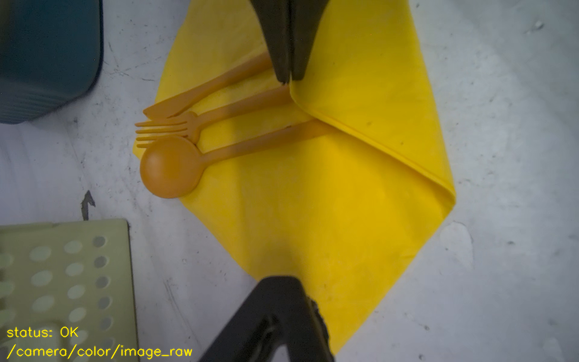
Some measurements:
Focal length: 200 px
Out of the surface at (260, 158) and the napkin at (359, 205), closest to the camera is the napkin at (359, 205).
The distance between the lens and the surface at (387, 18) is 9 centimetres.
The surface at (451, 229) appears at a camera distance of 9 centimetres.
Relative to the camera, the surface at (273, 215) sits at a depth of 12 centimetres.
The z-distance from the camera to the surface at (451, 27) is 9 centimetres.
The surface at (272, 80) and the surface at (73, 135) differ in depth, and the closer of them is the surface at (272, 80).
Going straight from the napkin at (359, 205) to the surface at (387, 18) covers 8 centimetres.
